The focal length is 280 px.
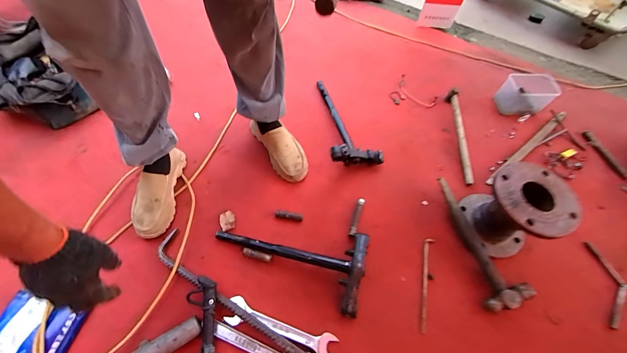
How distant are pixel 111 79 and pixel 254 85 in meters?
0.314

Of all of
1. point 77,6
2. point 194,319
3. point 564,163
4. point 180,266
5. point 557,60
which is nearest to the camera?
point 77,6

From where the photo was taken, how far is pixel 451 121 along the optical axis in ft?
3.372

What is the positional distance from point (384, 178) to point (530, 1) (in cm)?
160.7

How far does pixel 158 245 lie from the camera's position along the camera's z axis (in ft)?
2.467

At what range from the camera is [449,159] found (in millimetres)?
938

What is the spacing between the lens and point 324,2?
1.983ft

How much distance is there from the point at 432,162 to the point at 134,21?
34.52 inches

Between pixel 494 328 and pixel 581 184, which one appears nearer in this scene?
pixel 494 328

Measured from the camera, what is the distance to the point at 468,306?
27.38 inches

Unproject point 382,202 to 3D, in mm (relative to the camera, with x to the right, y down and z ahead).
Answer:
(206, 78, 841)

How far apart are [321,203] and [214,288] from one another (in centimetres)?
36.4

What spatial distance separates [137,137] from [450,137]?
96.1 cm

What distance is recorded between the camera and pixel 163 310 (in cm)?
68.0

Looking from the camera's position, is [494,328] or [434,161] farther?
[434,161]

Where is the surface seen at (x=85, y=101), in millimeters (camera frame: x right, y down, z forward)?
(-754, -247, 934)

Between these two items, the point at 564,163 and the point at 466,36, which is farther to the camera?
the point at 466,36

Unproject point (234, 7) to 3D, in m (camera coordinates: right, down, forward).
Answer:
(-0.169, -0.361, 0.605)

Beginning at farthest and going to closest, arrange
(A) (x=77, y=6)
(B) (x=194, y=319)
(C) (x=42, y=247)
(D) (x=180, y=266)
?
(D) (x=180, y=266) > (B) (x=194, y=319) > (A) (x=77, y=6) > (C) (x=42, y=247)

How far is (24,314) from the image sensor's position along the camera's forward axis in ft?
2.091

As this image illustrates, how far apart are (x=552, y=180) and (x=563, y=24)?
1.495m

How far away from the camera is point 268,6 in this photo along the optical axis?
64.1 centimetres

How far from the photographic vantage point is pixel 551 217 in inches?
24.09
